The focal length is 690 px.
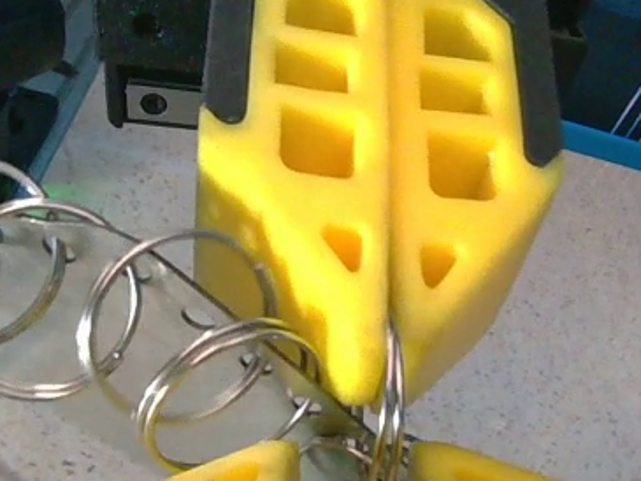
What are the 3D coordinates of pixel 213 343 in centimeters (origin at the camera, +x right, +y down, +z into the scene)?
(-1.4, 1.3, 9.1)

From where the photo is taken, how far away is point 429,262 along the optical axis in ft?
0.288

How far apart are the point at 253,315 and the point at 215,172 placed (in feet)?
0.068

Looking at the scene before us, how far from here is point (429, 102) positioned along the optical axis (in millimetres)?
101

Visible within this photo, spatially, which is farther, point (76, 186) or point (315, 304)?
point (76, 186)

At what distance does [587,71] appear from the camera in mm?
706

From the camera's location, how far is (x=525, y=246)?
0.093 m

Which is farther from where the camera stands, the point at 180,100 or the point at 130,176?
the point at 130,176

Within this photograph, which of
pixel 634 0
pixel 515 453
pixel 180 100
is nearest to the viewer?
pixel 180 100

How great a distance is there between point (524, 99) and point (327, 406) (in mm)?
51

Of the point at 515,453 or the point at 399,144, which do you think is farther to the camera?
the point at 515,453

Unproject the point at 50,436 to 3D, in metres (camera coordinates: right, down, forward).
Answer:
(-0.125, 0.090, 0.323)

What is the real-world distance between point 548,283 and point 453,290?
1.502ft

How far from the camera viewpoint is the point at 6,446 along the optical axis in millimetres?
314

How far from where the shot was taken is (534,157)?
0.094 m

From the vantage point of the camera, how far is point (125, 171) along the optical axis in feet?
1.525

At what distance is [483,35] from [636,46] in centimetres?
67.4

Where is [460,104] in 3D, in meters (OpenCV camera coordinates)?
(0.021, -0.020, 0.101)

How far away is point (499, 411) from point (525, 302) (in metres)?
0.106

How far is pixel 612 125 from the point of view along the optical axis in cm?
75.0

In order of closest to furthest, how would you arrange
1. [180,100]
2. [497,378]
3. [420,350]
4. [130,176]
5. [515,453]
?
[420,350] < [180,100] < [515,453] < [497,378] < [130,176]

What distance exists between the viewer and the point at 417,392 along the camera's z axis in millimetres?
91

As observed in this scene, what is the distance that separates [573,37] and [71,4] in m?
0.543
